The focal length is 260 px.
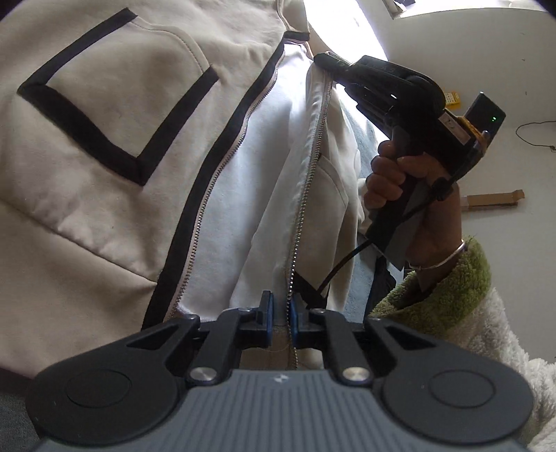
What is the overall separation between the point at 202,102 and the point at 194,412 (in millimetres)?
230

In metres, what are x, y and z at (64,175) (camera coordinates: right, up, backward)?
(-0.132, 0.036, -0.111)

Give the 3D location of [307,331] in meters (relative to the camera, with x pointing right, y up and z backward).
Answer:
(0.009, -0.038, -0.095)

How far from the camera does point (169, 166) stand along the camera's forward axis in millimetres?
180

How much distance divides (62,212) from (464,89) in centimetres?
267.5

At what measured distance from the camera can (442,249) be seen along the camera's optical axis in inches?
8.72

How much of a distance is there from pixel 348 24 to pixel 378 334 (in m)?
1.01

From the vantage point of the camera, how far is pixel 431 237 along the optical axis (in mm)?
224

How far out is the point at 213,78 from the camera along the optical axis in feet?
0.69

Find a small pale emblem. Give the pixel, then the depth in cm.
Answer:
[279,379], 5.7 cm

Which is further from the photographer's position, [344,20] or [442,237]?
[344,20]

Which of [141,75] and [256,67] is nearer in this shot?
[141,75]

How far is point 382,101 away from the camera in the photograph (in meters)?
0.22

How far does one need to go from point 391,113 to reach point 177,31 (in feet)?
0.74

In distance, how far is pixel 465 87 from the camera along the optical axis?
1.61 m

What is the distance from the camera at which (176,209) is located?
184 millimetres

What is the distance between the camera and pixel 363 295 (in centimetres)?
49.3
